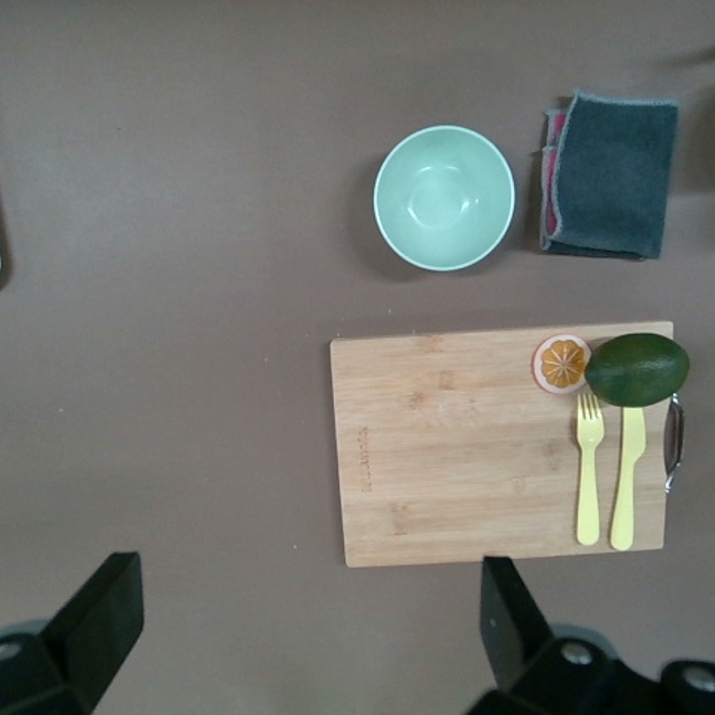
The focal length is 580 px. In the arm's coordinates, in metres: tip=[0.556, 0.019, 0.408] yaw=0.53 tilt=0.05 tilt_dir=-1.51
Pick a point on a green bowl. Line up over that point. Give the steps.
Green bowl: pixel (446, 179)
Where the gripper would land: (349, 356)
Gap right in the picture ≈ 0.090 m
Gap up in the picture ≈ 0.164 m
Picture right, in the arm's axes = (cos(yaw), sin(yaw)) = (cos(0.53), sin(0.53)) = (0.863, 0.506)
Picture up, in the arm's axes = (-sin(yaw), cos(yaw)) = (-0.506, 0.863)
Move = gap right × picture right + gap up × picture up = 0.090 × (0.863, 0.506) + 0.164 × (-0.506, 0.863) = (-0.005, 0.187) m
Goal = tip + move = (0.556, 0.019) + (-0.005, 0.187) = (0.551, 0.206) m
Length of the move = √((-0.005)² + 0.187²) = 0.187 m
Lined up already (within 0.02 m)? 0.187 ≥ 0.02, so no
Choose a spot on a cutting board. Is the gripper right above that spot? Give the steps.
Cutting board: pixel (459, 455)
Where the gripper would land: (349, 356)
Gap right in the picture ≈ 0.109 m
Gap up in the picture ≈ -0.100 m
Picture right, in the arm's axes = (cos(yaw), sin(yaw)) = (cos(0.53), sin(0.53)) = (0.863, 0.506)
Picture up, in the arm's axes = (-sin(yaw), cos(yaw)) = (-0.506, 0.863)
Move = gap right × picture right + gap up × picture up = 0.109 × (0.863, 0.506) + (-0.100) × (-0.506, 0.863) = (0.145, -0.031) m
Goal = tip + move = (0.556, 0.019) + (0.145, -0.031) = (0.701, -0.012) m
Length of the move = √(0.145² + (-0.031)²) = 0.148 m
Lined up (within 0.02 m)? 0.148 ≥ 0.02, so no
